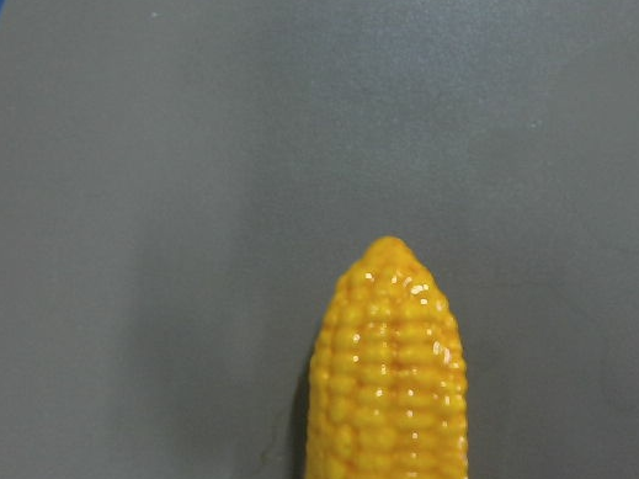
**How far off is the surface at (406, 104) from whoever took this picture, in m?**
about 0.180 metres

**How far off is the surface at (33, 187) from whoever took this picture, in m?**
about 0.179 metres

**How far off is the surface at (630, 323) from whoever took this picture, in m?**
about 0.172 metres

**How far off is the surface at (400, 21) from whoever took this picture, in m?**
about 0.183 metres

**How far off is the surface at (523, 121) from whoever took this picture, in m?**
about 0.179 metres

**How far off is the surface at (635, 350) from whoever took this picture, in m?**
about 0.171 metres

